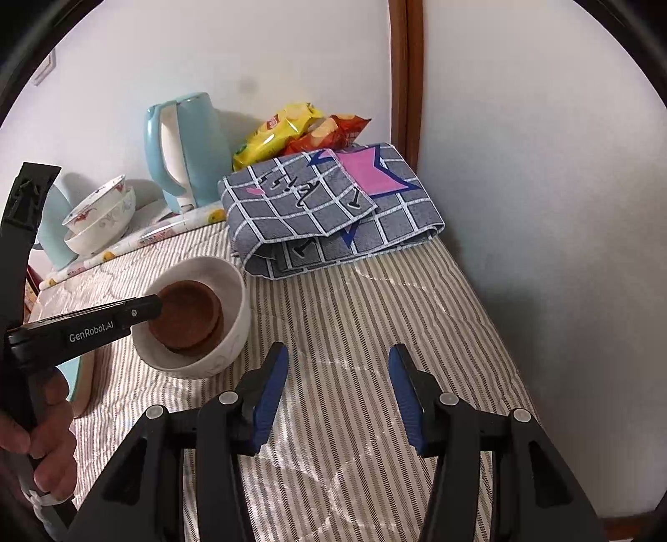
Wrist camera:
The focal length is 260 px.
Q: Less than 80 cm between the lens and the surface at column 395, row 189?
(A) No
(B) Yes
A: (B) Yes
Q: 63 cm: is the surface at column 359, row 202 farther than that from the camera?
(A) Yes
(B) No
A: (B) No
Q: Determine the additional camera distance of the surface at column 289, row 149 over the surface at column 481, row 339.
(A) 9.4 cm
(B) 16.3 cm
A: (B) 16.3 cm
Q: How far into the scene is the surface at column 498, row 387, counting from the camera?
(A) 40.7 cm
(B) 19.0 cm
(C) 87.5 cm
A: (B) 19.0 cm
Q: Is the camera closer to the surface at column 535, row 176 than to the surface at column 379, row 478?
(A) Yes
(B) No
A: (B) No
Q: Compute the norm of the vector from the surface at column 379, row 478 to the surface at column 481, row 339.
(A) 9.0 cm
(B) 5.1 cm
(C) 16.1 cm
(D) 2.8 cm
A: (C) 16.1 cm
